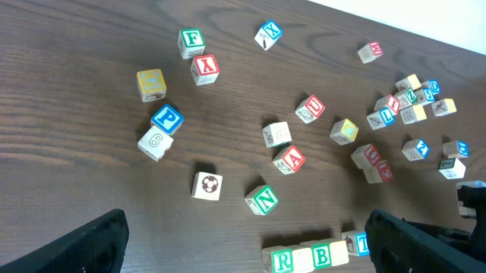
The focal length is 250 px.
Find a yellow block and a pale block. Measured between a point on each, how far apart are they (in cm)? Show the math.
Yellow block: at (150, 80), depth ~ 31.1 cm
Pale block: at (343, 133), depth ~ 40.5 cm
Difference in the image plane ~ 28.9 cm
Depth difference = 40.5 - 31.1 = 9.4 cm
Straight-line distance = sqrt(difference in the image plane**2 + depth difference**2) = sqrt(28.9**2 + 9.4**2) = 30.4 cm
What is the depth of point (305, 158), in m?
0.402
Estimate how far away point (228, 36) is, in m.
0.410
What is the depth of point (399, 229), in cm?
7.3
